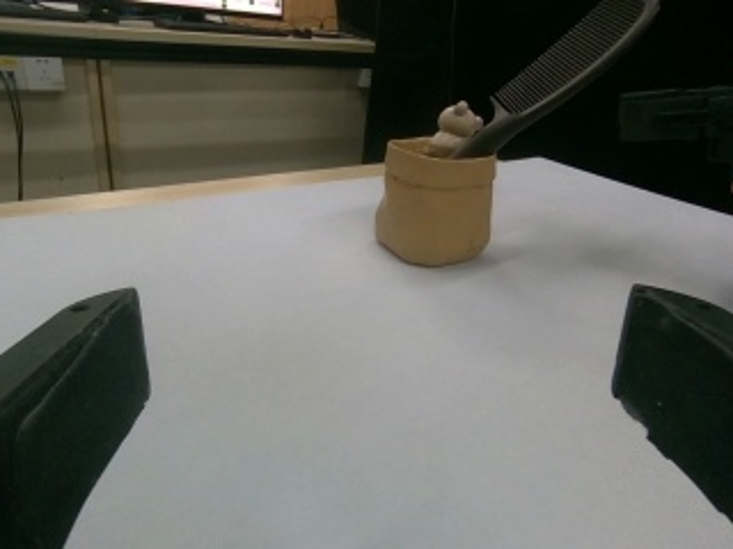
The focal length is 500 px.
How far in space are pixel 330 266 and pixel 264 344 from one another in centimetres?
10.0

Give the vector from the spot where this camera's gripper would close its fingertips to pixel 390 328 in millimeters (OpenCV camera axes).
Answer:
(12, 23, 167)

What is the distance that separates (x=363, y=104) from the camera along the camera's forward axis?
176.8 cm

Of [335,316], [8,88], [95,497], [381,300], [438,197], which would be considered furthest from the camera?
[8,88]

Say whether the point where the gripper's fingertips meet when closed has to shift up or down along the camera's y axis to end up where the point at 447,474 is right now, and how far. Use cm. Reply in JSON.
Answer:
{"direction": "down", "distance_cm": 7.0}

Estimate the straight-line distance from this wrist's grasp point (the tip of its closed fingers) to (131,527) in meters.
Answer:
0.12

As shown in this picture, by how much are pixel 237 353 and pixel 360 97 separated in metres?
1.65

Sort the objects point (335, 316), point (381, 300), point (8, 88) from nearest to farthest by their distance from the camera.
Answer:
point (335, 316) < point (381, 300) < point (8, 88)

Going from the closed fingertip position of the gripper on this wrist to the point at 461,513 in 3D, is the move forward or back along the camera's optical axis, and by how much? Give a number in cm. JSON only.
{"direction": "forward", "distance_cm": 6.7}

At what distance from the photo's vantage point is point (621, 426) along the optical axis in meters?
0.23

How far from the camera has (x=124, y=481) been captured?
0.560ft

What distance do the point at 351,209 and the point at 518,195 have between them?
0.647 feet

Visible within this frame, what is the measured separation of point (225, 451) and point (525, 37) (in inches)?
45.91

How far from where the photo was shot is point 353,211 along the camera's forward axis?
0.43 meters

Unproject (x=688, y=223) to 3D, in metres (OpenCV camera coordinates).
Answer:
(0.320, -0.052, 0.518)

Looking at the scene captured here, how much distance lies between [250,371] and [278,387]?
0.02m

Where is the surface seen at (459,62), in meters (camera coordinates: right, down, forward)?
(0.234, -0.541, 1.285)

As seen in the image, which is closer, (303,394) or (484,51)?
(303,394)

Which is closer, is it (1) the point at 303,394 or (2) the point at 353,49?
(1) the point at 303,394

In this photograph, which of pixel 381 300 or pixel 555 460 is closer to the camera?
pixel 555 460

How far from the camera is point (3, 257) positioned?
0.29m

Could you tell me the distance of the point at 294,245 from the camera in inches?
14.12

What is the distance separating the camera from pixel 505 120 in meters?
0.34

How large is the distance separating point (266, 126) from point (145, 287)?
1.41 m

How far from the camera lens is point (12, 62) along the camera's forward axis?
3.647 feet

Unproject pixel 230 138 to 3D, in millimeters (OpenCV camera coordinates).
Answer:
(-433, -431, 1544)

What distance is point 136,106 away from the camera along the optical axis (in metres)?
1.34
